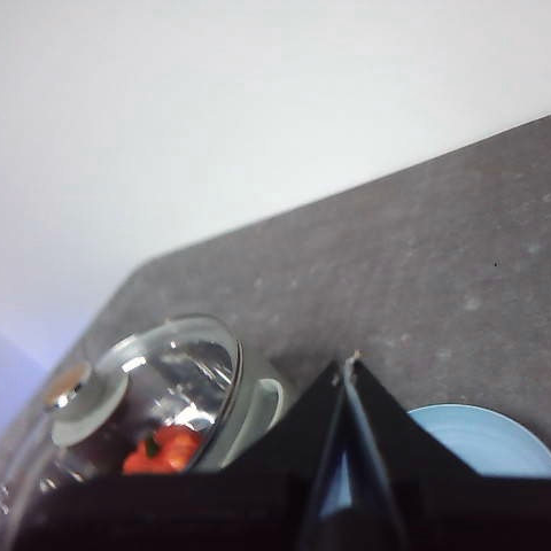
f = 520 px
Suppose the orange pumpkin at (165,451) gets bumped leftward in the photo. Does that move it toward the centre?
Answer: no
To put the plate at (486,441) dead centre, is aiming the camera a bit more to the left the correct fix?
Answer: no
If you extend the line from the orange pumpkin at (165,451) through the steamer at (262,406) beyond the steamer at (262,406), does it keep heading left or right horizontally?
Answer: right
